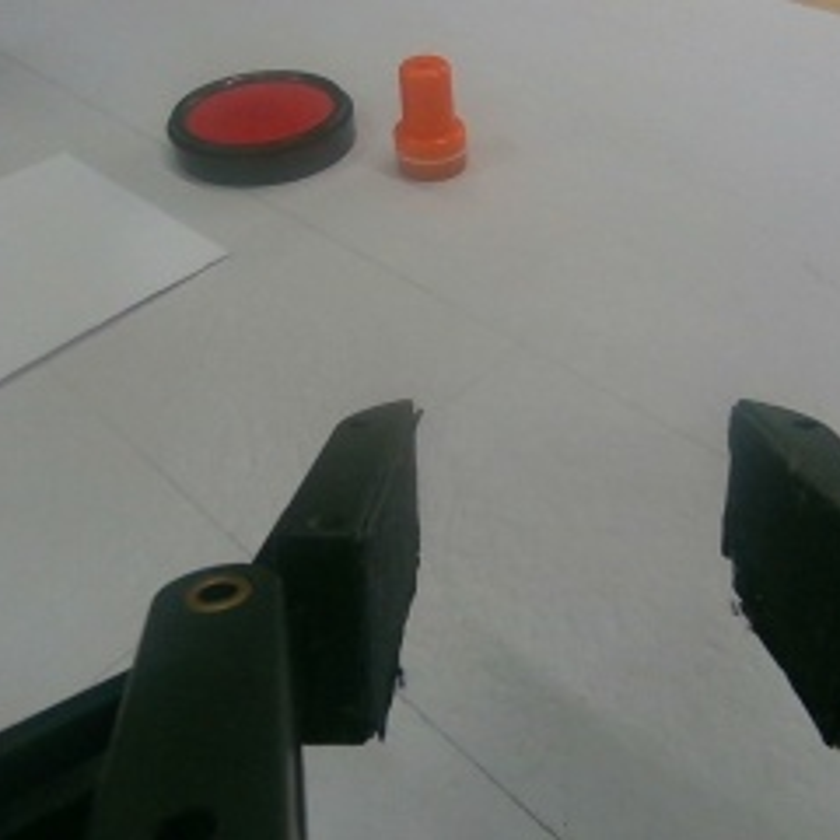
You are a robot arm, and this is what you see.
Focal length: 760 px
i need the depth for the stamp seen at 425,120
Looks like 10.4 inches.
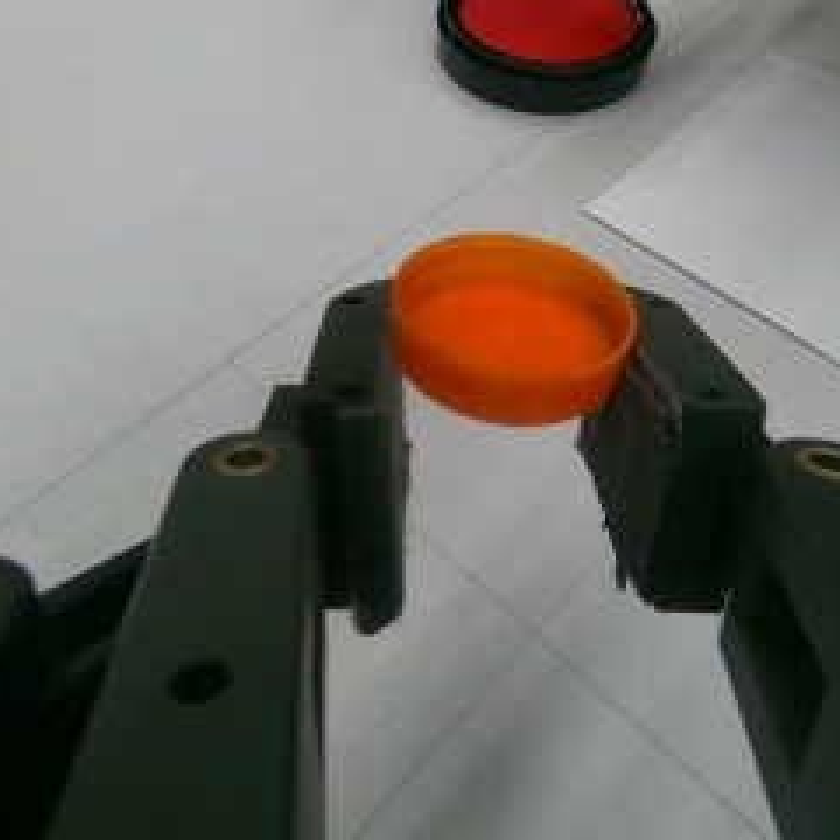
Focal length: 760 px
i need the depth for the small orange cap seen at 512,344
Looks like 4.0 inches.
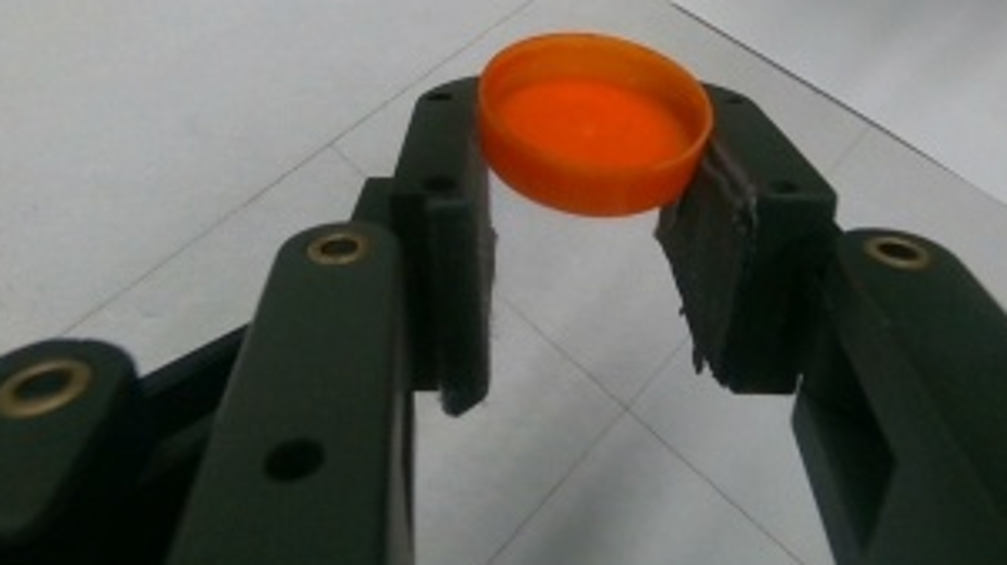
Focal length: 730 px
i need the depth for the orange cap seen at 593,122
Looks like 4.0 inches.
